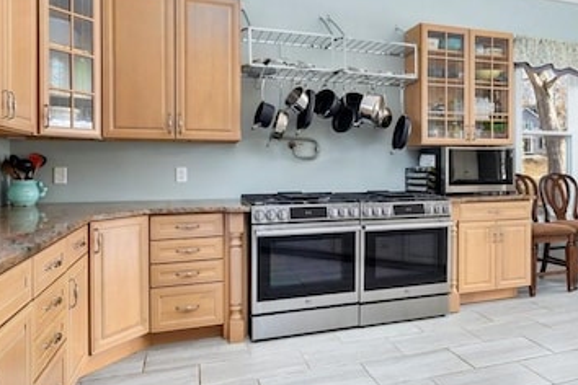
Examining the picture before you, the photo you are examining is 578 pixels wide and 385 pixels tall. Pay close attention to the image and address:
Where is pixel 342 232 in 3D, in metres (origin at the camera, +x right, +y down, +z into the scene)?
(0.37, 0.27, 3.18)

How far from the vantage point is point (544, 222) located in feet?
14.2

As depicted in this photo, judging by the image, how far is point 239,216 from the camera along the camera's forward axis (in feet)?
10.0

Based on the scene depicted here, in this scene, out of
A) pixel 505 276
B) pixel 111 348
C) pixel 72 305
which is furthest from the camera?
pixel 505 276

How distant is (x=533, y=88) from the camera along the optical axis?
4460 mm

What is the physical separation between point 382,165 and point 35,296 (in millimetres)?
2754

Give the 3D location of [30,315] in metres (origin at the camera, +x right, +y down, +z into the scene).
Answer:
(-0.86, 0.42, 1.78)

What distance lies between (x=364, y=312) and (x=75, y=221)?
1.87m

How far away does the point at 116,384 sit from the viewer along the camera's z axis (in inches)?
102

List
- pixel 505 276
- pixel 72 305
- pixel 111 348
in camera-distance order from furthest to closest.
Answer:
pixel 505 276 > pixel 111 348 > pixel 72 305

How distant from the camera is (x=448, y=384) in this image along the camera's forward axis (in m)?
2.37

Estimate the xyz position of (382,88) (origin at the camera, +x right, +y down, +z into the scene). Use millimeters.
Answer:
(807, -879, 3919)

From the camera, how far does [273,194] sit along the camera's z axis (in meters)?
3.57

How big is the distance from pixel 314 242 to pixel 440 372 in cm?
110

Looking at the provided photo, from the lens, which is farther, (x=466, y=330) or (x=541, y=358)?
(x=466, y=330)

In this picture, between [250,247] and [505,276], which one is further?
[505,276]

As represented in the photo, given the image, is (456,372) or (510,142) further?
(510,142)

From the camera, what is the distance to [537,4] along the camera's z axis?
4.26 m

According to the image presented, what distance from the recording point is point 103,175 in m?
3.49

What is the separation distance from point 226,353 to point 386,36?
2731mm

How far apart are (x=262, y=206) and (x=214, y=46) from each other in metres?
1.12

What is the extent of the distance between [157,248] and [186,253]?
0.17 metres

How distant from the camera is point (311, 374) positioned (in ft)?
8.50
